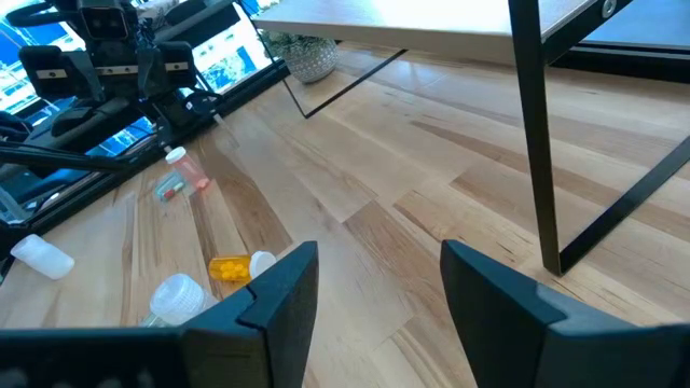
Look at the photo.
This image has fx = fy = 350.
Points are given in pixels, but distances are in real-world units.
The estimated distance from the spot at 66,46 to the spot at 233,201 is 286 millimeters.
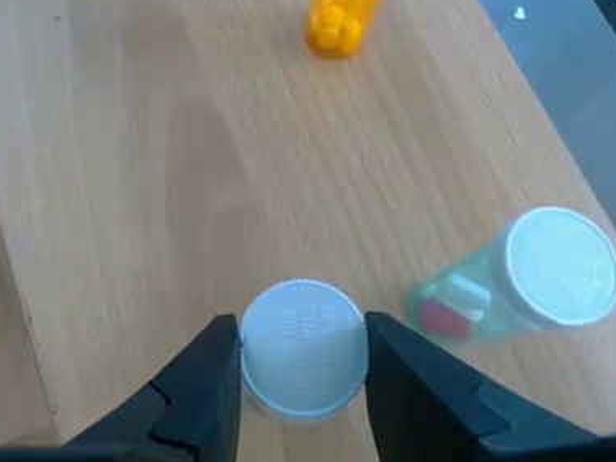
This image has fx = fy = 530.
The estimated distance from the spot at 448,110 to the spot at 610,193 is 1346 millimeters.
